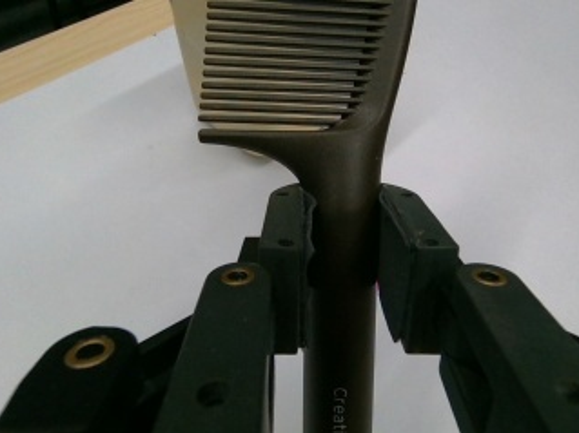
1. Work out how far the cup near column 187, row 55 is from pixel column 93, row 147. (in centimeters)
9.0 cm
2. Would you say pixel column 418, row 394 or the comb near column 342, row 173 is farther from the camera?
pixel column 418, row 394
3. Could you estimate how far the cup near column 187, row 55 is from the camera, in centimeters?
23.5 cm
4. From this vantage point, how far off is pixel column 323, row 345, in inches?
3.9 in
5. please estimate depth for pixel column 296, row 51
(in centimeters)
9.5 cm
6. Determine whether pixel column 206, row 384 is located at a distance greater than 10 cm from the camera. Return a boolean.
false
